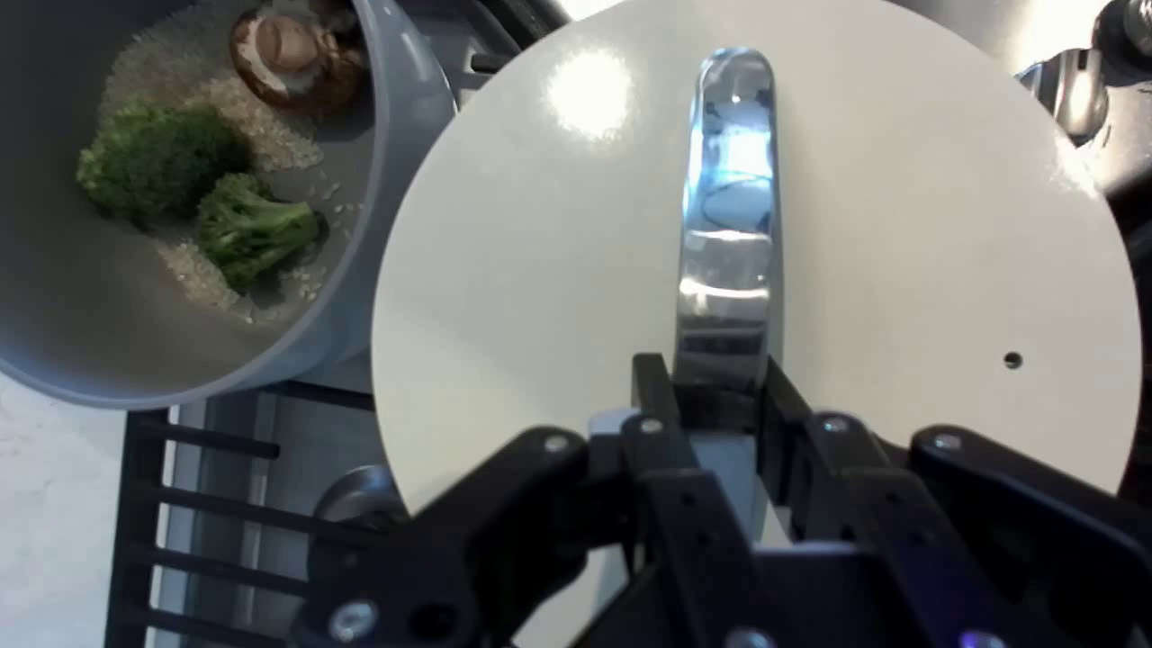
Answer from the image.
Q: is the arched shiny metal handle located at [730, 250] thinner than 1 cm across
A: No.
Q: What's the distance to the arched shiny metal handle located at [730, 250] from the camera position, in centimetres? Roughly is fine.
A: The arched shiny metal handle located at [730, 250] lies at roughly 15 cm from the camera.
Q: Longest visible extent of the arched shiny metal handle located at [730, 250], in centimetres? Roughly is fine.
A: The longest side of the arched shiny metal handle located at [730, 250] is approximately 8 cm.
